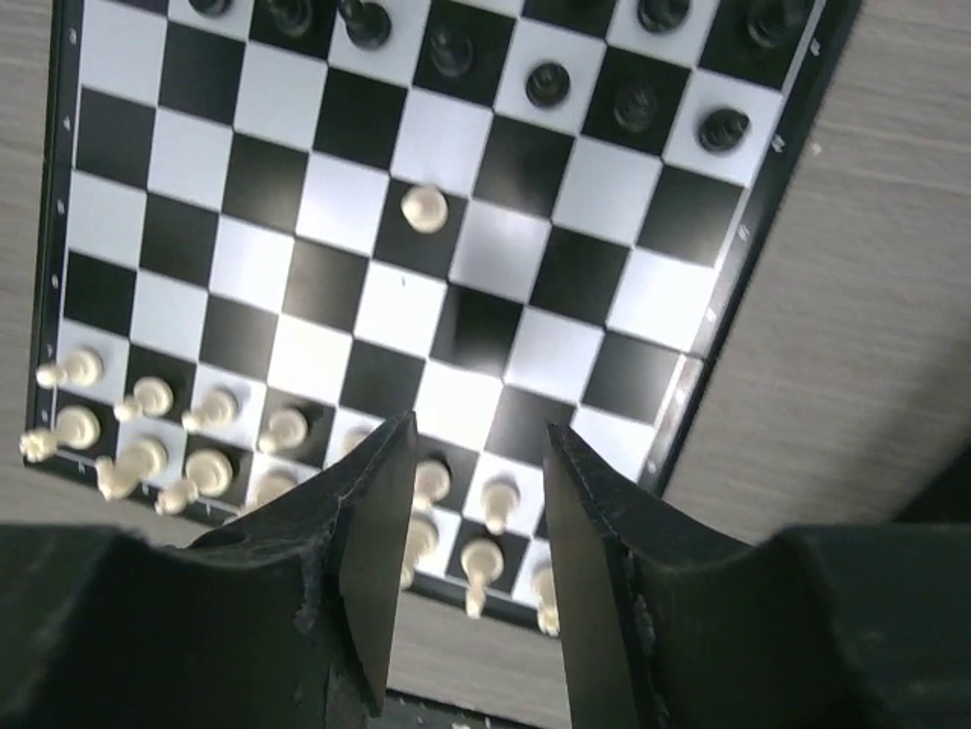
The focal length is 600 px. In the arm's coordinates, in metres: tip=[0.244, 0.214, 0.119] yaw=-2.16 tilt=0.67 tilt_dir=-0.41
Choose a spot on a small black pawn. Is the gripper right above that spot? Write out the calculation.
Small black pawn: at (548, 84)
Spot straight below the gripper: (512, 361)
Offset right in the picture ~ 0.012 m
Offset up in the picture ~ 0.097 m
Picture right, in the arm's axes = (cos(yaw), sin(yaw)) = (cos(-2.16), sin(-2.16)) = (-0.556, -0.831)
Picture up, in the arm's axes = (-sin(yaw), cos(yaw)) = (0.831, -0.556)
Move = offset right * picture right + offset up * picture up = 0.012 * (-0.556, -0.831) + 0.097 * (0.831, -0.556) = (0.074, -0.064) m
New position = tip + move = (0.244, 0.214) + (0.074, -0.064) = (0.318, 0.150) m
Length of the move = sqrt(0.074**2 + (-0.064)**2) = 0.098 m
Lined up (within 0.02 m)? 0.098 >= 0.02, so no
